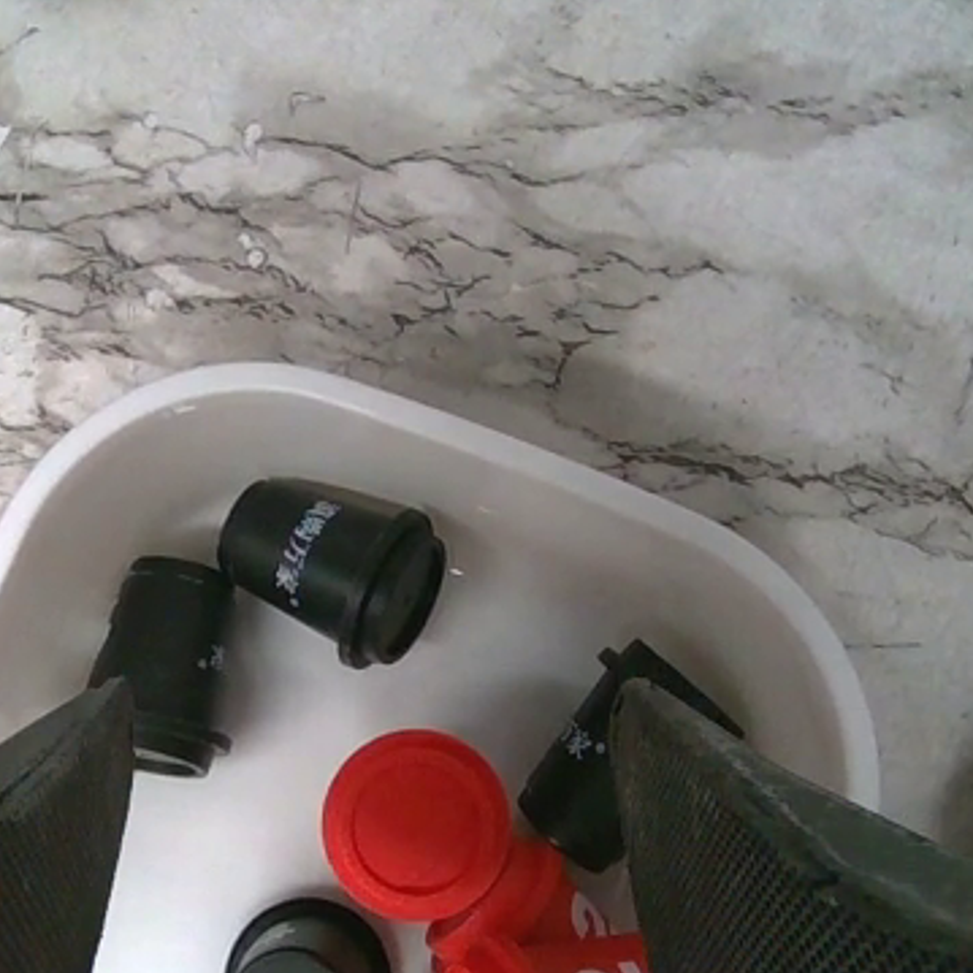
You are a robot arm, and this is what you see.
If image x increased to the left instead, would the x of the black coffee capsule at (348,562) minus the x of the black pod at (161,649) be negative or positive?
=> Negative.
Suppose the picture is mirrored top-to-bottom. Is the black pod then to the right or left of the black coffee capsule at (348,562)?
=> Left.
